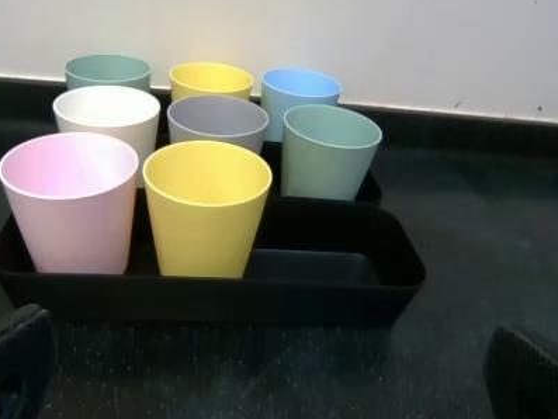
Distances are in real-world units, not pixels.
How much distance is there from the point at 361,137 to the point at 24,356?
0.31 metres

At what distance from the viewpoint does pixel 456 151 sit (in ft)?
1.75

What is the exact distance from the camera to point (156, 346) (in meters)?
0.27

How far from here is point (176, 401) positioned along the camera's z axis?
239 mm

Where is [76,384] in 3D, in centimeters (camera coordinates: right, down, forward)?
(-10.8, 9.4, 23.7)

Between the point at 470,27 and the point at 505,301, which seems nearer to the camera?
the point at 505,301

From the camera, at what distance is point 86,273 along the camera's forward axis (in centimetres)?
24.8

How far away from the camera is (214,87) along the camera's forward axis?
42.2 cm

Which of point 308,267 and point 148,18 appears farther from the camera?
point 148,18

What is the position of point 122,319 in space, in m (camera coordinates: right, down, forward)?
(-0.095, 0.067, 0.273)

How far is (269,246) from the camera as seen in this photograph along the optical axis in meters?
0.35

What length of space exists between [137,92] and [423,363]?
0.28 metres

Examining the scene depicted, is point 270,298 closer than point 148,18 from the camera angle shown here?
Yes

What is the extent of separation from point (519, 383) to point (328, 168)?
26.0cm

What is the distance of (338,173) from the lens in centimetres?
33.6

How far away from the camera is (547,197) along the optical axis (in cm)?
48.8

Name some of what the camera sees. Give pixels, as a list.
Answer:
- tray (340, 279)

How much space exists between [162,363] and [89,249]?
0.255 ft
